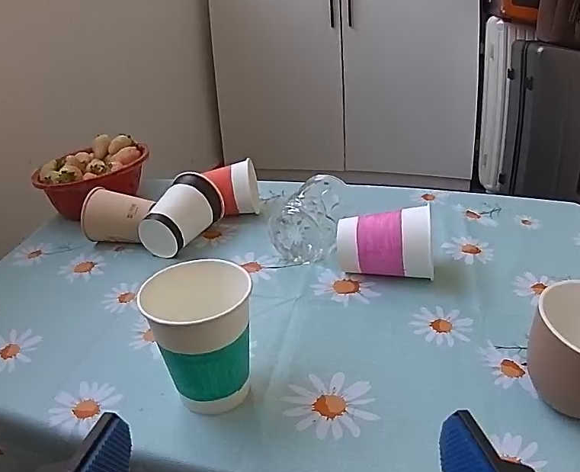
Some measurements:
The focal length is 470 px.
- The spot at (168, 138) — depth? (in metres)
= 1.544
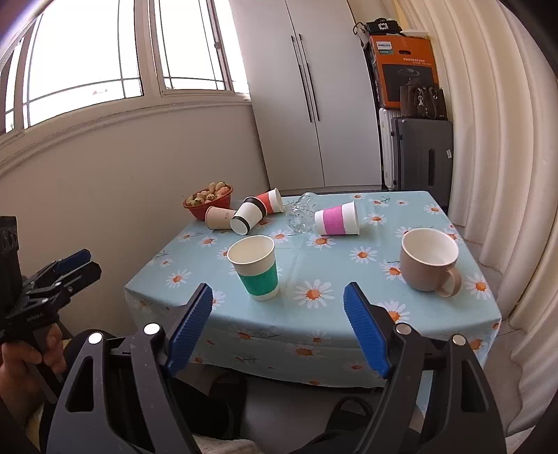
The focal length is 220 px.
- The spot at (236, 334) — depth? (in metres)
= 0.340
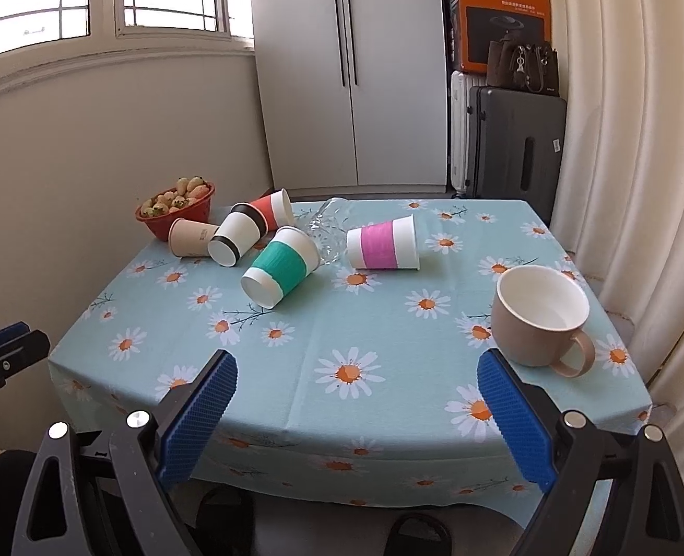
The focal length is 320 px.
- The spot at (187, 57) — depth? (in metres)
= 0.918
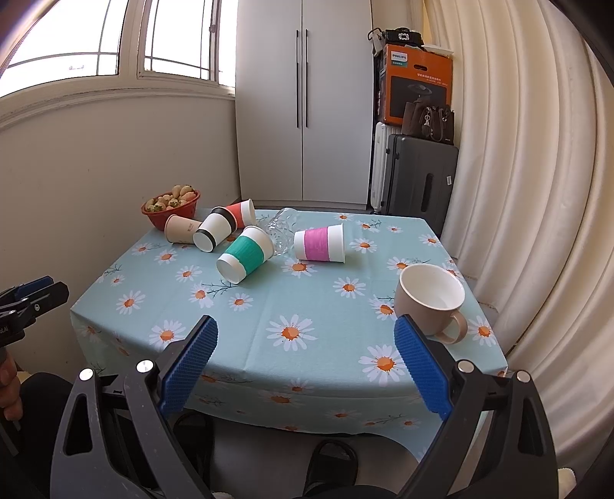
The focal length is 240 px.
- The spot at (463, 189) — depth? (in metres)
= 0.998
